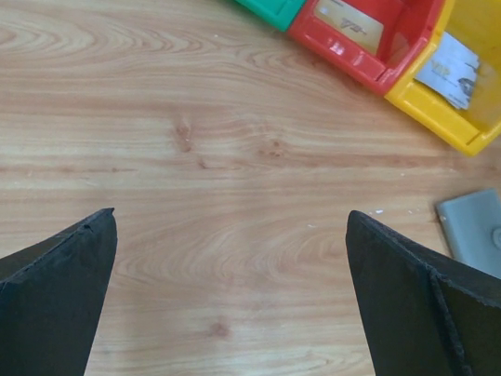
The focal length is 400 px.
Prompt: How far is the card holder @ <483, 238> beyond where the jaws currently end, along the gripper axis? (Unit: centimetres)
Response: It's 12cm.

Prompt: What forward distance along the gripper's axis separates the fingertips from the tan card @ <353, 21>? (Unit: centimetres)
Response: 34cm more.

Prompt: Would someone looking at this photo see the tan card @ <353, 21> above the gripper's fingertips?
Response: Yes.

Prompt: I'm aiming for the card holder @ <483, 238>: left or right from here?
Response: Right, I think.

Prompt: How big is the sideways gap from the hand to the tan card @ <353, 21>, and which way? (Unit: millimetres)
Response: 138mm to the right to line up with the tan card @ <353, 21>.

